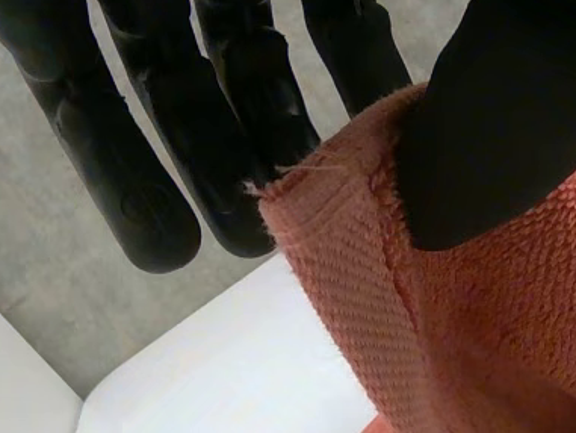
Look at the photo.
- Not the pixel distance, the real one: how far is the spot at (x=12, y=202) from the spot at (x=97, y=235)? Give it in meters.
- Roughly 0.10 m in a straight line.
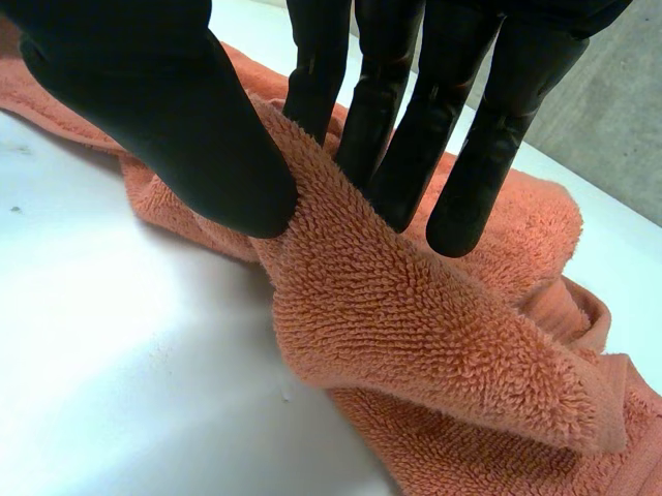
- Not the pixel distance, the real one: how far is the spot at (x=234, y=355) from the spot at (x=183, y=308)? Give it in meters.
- Roughly 0.03 m in a straight line.
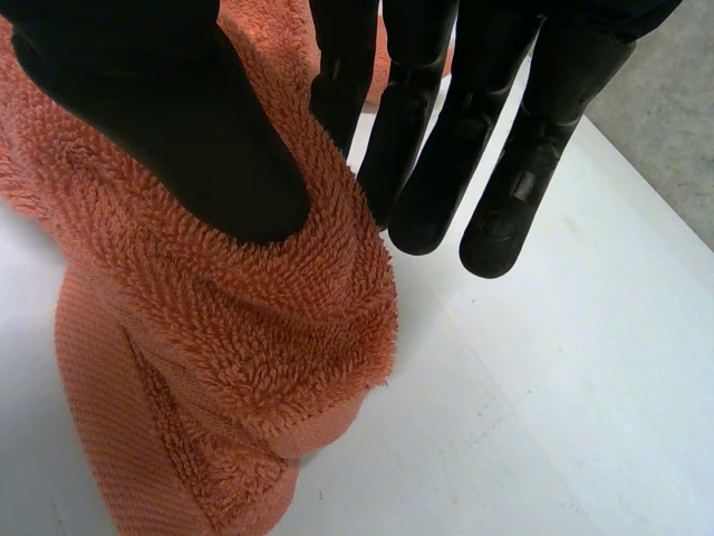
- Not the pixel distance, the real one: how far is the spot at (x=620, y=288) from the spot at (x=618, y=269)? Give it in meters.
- Roughly 0.02 m in a straight line.
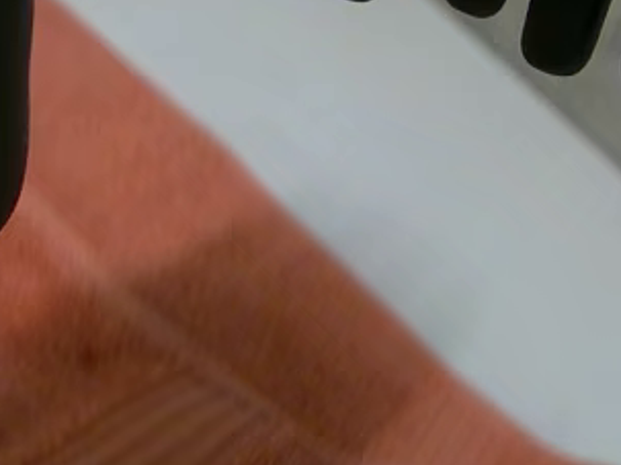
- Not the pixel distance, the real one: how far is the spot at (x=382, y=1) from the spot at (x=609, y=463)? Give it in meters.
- Roughly 0.34 m in a straight line.
